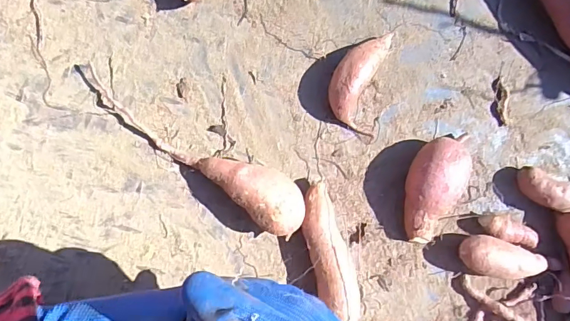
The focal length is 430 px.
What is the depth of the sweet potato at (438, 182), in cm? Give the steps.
Edge pixels: (451, 138), (416, 242)
Actual size ≈ 9.9 cm
Size in the image = √((451 − 416)² + (242 − 138)²) = 110 px
Depth = focal length × actual size / size in the image = 430 × 9.9 / 110 = 38.7 cm
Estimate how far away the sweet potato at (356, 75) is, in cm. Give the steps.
Edge pixels: (392, 32), (352, 128)
Actual size ≈ 9.4 cm
Size in the image = √((392 − 352)² + (128 − 32)²) = 104 px
Depth = focal length × actual size / size in the image = 430 × 9.4 / 104 = 38.9 cm
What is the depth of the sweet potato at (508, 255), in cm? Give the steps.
Edge pixels: (458, 248), (546, 270)
Actual size ≈ 8.3 cm
Size in the image = √((546 − 458)² + (270 − 248)²) = 91 px
Depth = focal length × actual size / size in the image = 430 × 8.3 / 91 = 39.2 cm
